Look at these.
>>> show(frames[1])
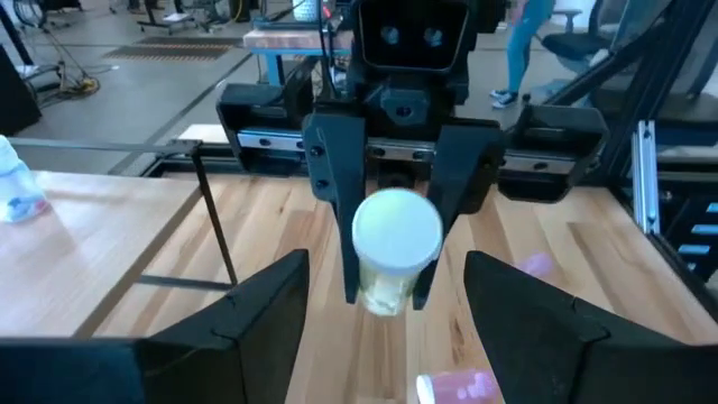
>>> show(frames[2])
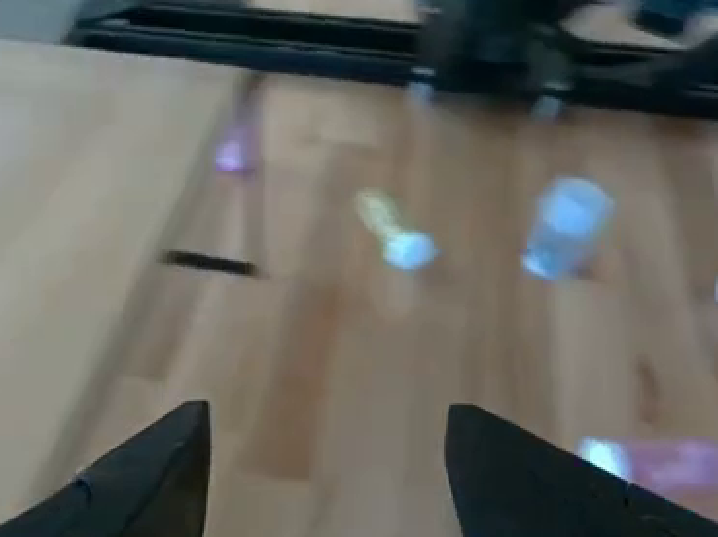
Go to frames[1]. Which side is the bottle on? left
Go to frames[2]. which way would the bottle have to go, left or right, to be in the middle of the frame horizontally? left
